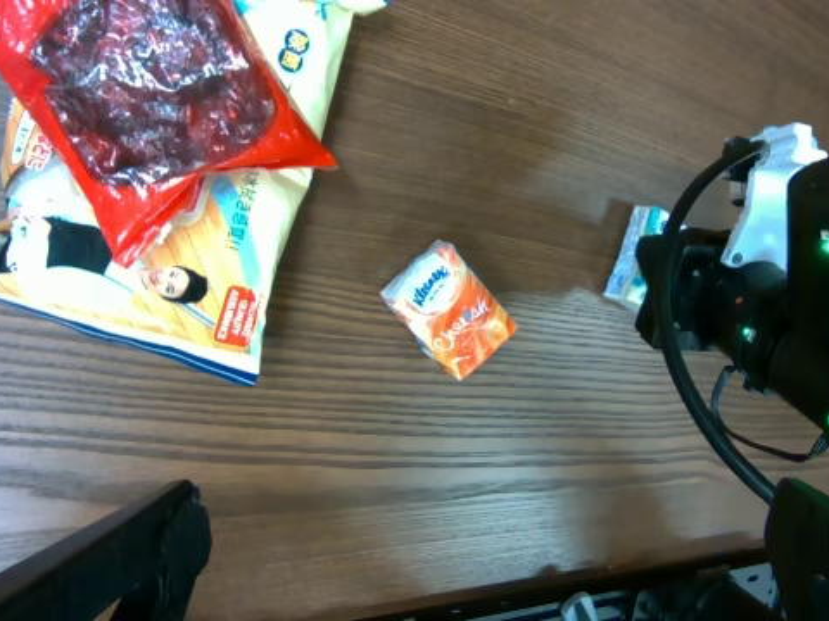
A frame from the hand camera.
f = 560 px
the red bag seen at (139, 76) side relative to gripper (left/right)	Left.
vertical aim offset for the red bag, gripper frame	Up by 59 mm.
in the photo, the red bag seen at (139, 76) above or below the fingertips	Above.
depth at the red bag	223 mm.
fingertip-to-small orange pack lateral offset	Left by 26 mm.
